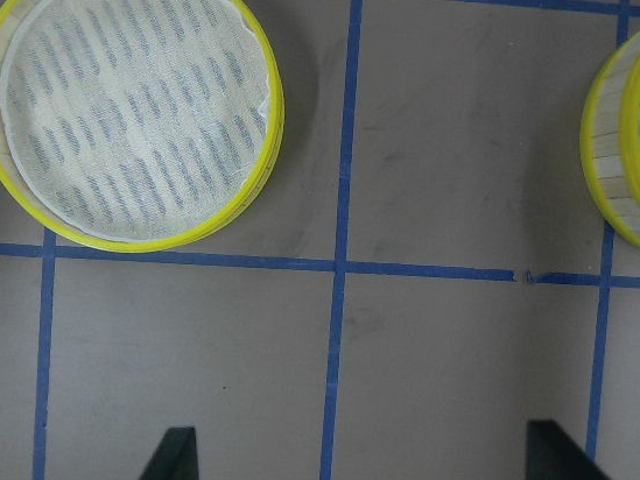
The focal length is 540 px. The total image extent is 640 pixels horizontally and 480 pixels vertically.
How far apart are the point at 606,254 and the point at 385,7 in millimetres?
292

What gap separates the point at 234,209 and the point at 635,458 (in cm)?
42.4

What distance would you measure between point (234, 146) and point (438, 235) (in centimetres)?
18.9

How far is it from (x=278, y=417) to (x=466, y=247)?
22.0 cm

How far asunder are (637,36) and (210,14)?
1.172 feet

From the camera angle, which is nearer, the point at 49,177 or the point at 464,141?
the point at 49,177

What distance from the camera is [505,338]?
1.561 ft

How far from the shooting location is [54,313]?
452 mm

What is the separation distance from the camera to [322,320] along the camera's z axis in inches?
18.33

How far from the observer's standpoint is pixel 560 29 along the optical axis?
0.466 meters

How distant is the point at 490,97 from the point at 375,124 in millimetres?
103

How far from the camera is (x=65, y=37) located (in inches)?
16.17

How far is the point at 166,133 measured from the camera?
42.4 centimetres

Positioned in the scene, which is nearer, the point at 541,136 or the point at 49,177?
the point at 49,177

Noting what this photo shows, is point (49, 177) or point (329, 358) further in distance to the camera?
point (329, 358)

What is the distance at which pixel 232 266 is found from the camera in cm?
45.8

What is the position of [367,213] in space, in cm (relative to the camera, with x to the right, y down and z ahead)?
(4.1, -2.3, 46.3)

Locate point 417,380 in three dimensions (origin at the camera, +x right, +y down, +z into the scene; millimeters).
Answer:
(86, 123, 473)

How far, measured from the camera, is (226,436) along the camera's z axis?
0.466m

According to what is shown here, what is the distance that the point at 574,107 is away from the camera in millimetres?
471

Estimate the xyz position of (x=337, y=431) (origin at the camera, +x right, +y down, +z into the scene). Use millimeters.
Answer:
(15, 167, 471)
